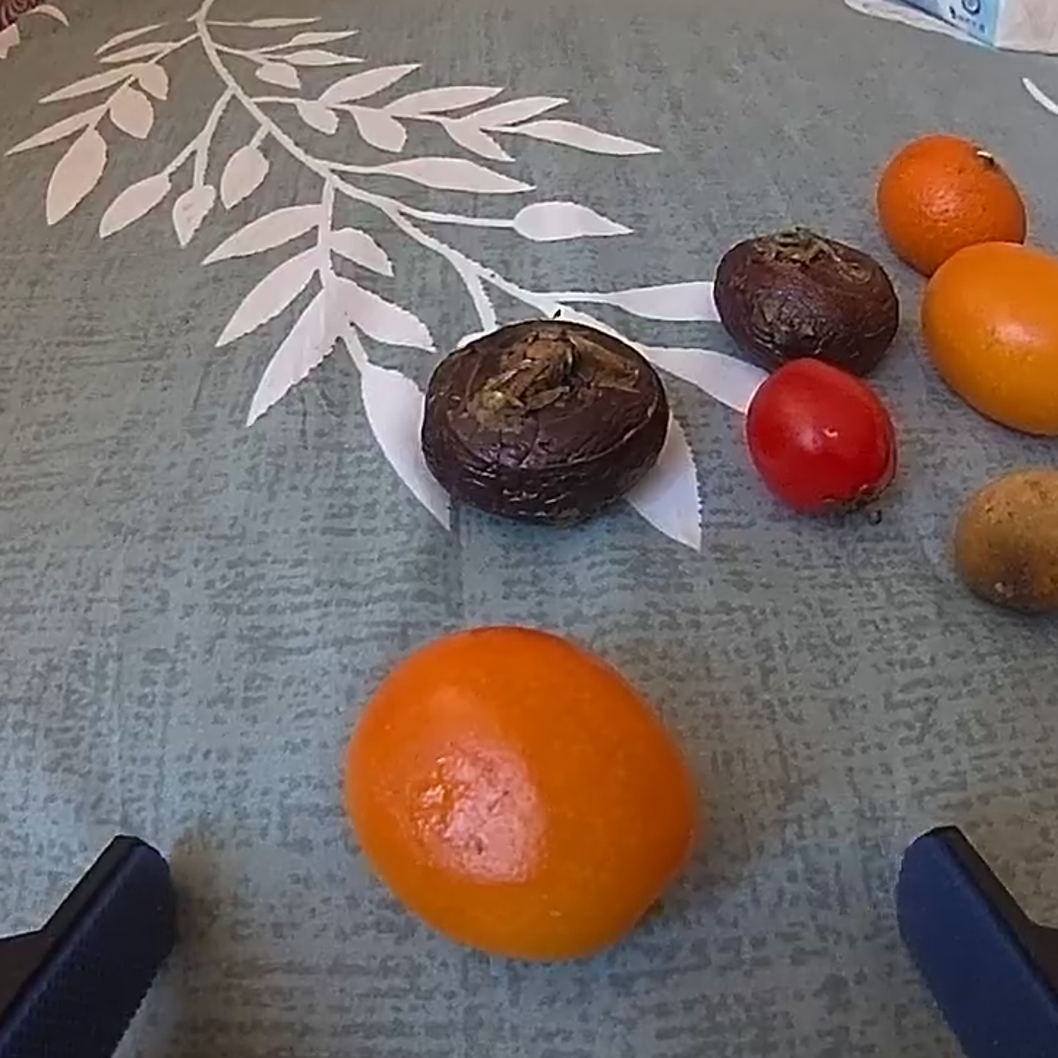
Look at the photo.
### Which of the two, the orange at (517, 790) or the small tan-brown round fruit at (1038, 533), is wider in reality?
The orange

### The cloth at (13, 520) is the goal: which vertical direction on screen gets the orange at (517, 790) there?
Up

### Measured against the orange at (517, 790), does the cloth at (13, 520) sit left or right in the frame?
Left

